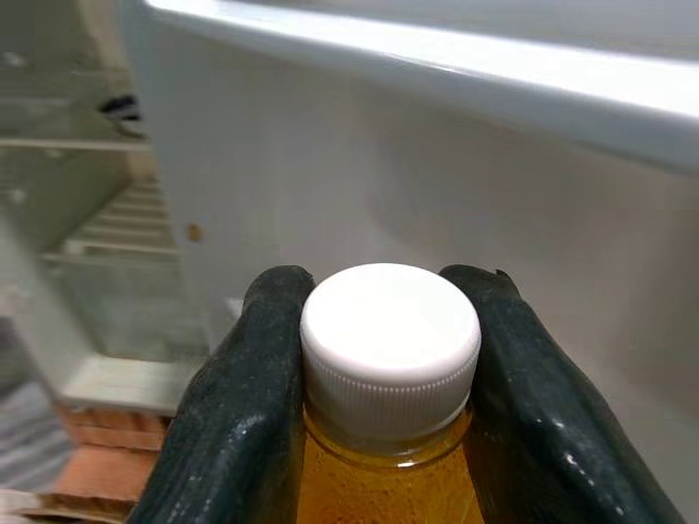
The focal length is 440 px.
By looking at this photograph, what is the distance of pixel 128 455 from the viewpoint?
32.77 inches

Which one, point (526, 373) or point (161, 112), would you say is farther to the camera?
point (161, 112)

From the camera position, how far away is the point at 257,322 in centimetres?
7.0

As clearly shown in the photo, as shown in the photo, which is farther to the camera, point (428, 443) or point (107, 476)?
point (107, 476)

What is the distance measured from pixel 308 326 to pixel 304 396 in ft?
0.038

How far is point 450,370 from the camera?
62mm

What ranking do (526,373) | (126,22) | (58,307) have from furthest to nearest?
(58,307) → (126,22) → (526,373)

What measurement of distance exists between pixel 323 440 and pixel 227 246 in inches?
10.84

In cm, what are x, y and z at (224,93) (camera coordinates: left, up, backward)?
(7.2, 9.8, -26.5)

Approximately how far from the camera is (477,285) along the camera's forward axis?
79 mm

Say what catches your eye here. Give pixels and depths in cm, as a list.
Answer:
- white cap (390, 333): 6.6 cm

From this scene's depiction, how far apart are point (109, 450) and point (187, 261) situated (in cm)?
70.7

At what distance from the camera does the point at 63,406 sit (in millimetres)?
782

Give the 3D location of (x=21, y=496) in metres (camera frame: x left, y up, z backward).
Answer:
(0.615, -0.458, -0.847)

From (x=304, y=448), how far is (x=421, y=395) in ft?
0.072

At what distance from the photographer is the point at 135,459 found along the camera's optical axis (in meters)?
0.826

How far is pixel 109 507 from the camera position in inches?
30.82

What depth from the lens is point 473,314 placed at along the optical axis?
69 mm
